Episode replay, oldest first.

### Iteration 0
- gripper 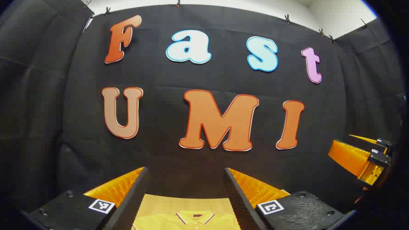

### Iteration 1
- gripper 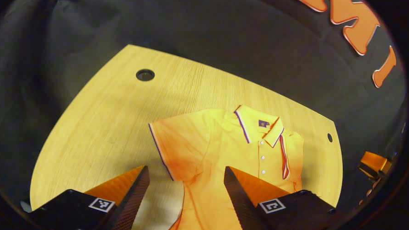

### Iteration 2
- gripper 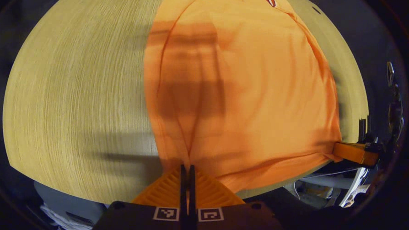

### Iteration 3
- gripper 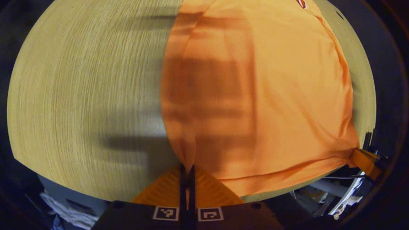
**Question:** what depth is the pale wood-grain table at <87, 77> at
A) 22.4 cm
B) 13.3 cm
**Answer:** B) 13.3 cm

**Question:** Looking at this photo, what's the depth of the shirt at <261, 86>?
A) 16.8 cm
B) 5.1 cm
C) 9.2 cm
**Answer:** A) 16.8 cm

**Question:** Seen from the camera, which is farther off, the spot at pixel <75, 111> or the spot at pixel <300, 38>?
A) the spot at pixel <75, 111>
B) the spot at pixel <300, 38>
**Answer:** B) the spot at pixel <300, 38>

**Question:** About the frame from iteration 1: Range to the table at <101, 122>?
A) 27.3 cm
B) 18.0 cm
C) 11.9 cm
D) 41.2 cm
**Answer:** A) 27.3 cm

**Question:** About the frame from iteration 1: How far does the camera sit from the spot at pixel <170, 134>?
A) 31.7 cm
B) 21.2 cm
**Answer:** A) 31.7 cm

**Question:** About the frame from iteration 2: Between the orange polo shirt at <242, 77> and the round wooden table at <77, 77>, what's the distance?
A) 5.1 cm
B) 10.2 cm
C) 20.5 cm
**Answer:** C) 20.5 cm

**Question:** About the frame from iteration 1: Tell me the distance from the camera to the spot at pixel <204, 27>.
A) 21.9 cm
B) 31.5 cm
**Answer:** B) 31.5 cm

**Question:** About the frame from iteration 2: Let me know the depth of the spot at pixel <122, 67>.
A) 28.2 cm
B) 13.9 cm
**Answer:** B) 13.9 cm

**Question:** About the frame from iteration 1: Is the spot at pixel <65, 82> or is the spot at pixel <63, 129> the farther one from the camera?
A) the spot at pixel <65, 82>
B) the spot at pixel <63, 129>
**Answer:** A) the spot at pixel <65, 82>

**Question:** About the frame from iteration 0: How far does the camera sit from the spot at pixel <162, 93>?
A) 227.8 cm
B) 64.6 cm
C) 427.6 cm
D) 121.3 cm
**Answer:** B) 64.6 cm

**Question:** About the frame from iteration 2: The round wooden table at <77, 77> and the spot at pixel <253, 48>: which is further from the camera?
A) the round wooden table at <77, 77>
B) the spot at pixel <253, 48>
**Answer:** B) the spot at pixel <253, 48>

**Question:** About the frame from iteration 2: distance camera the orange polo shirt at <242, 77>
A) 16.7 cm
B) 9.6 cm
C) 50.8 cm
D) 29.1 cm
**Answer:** A) 16.7 cm

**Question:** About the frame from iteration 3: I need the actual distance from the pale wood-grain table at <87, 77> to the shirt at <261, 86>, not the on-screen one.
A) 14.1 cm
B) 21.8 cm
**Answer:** B) 21.8 cm

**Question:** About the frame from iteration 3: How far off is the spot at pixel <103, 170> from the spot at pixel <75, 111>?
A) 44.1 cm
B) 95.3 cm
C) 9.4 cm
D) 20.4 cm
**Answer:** C) 9.4 cm

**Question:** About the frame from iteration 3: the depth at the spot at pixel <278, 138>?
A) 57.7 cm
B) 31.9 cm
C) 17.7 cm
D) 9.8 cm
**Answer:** C) 17.7 cm

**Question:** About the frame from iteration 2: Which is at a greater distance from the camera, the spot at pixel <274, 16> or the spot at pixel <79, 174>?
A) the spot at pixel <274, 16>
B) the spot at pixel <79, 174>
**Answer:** A) the spot at pixel <274, 16>

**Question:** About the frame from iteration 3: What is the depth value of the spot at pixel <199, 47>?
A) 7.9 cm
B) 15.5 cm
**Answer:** B) 15.5 cm

